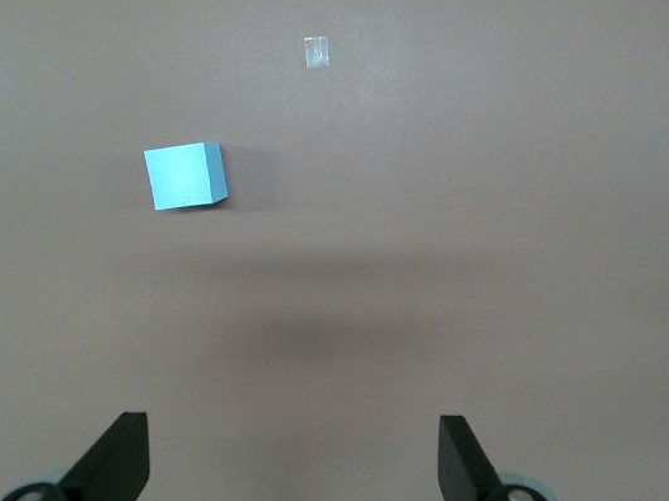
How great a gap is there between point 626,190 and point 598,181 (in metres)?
0.032

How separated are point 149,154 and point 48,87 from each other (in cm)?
14.8

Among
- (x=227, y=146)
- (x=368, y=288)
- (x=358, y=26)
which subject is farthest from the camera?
(x=368, y=288)

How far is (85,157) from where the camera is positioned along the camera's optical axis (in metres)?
0.530

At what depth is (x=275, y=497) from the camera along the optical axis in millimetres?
628

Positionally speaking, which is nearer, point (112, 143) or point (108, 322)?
point (112, 143)

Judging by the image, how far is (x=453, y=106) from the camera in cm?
51.1

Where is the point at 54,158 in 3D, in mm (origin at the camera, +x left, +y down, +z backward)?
(308, -101, -531)

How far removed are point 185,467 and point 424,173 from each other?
46.4cm

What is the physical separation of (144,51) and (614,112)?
494 mm

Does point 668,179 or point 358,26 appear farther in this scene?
point 668,179

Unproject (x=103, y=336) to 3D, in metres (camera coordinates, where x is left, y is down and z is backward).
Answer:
(0.273, 0.101, -0.580)

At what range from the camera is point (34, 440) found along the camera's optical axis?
61.6cm

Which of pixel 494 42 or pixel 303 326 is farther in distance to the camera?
pixel 303 326

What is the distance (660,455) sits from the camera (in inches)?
23.76

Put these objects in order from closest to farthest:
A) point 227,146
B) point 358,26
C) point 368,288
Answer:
point 358,26, point 227,146, point 368,288

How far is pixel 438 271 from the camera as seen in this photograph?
1.816 feet

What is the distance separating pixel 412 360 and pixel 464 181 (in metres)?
0.214

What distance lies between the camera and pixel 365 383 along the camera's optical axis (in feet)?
1.928

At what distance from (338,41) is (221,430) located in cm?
47.0

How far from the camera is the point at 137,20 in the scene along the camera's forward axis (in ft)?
1.625

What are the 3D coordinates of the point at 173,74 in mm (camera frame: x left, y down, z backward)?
(169, -185, -508)

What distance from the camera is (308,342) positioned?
577mm
